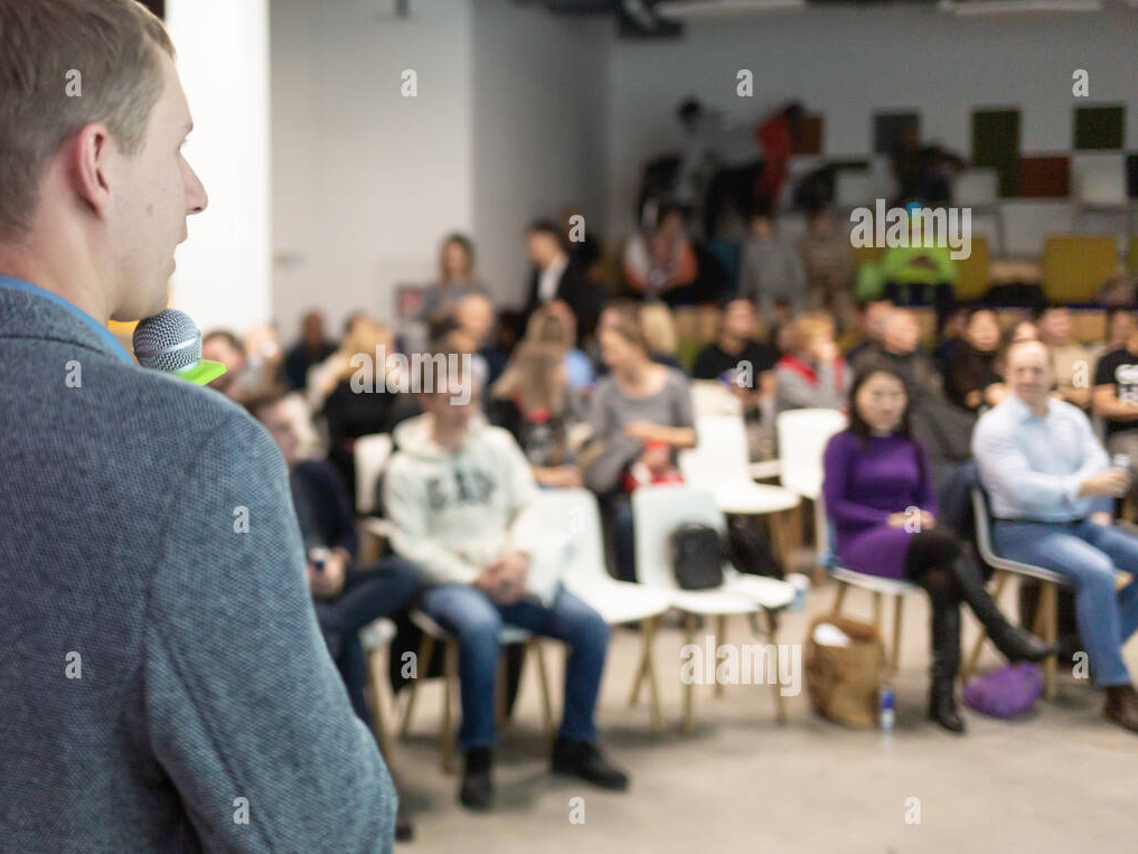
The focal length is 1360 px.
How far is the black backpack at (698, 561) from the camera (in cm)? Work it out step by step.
Edges: (698, 523), (698, 591)
Physical size ≈ 22.8 cm
Size in pixels = 591 − 523 = 68 px
Distance = focal length × physical size ÷ size in pixels = 1360 × 22.8 ÷ 68 = 456.0 cm
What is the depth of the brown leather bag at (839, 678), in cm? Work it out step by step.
Edges: (844, 615), (844, 727)
Physical size ≈ 36.5 cm
Size in pixels = 727 − 615 = 112 px
Distance = focal length × physical size ÷ size in pixels = 1360 × 36.5 ÷ 112 = 443.2 cm
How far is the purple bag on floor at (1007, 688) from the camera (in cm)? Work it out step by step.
Edges: (962, 691), (1042, 691)
Physical size ≈ 24.3 cm
Size in pixels = 1042 − 962 = 80 px
Distance = focal length × physical size ÷ size in pixels = 1360 × 24.3 ÷ 80 = 413.1 cm
